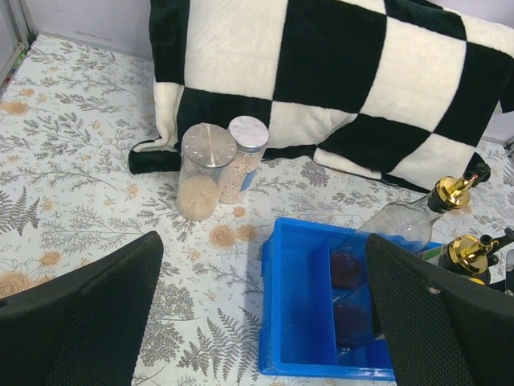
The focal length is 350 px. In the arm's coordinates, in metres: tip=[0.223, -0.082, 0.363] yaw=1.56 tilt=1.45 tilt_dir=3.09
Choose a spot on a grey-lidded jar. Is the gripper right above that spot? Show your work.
Grey-lidded jar: pixel (247, 130)
Where the gripper would land: (191, 356)
Gap right in the image ≈ 0.031 m
Gap up in the image ≈ 0.262 m
Image right, in the arm's axes = (cos(yaw), sin(yaw)) = (cos(1.56), sin(1.56)) = (0.011, 1.000)
Image up, in the arm's axes = (-sin(yaw), cos(yaw)) = (-1.000, 0.011)
Move = gap right × image right + gap up × image up = 0.031 × (0.011, 1.000) + 0.262 × (-1.000, 0.011) = (-0.262, 0.034) m
Goal = tip + move = (0.223, -0.082) + (-0.262, 0.034) = (-0.039, -0.048) m
Length of the move = √((-0.262)² + 0.034²) = 0.264 m
Lined up (within 0.02 m)? 0.264 ≥ 0.02, so no
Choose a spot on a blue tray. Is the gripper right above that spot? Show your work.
Blue tray: pixel (299, 353)
Where the gripper would land: (191, 356)
Gap right in the image ≈ 0.147 m
Gap up in the image ≈ 0.010 m
Image right, in the arm's axes = (cos(yaw), sin(yaw)) = (cos(1.56), sin(1.56)) = (0.011, 1.000)
Image up, in the arm's axes = (-sin(yaw), cos(yaw)) = (-1.000, 0.011)
Move = gap right × image right + gap up × image up = 0.147 × (0.011, 1.000) + 0.010 × (-1.000, 0.011) = (-0.008, 0.147) m
Goal = tip + move = (0.223, -0.082) + (-0.008, 0.147) = (0.215, 0.065) m
Length of the move = √((-0.008)² + 0.147²) = 0.147 m
Lined up (within 0.02 m)? 0.147 ≥ 0.02, so no
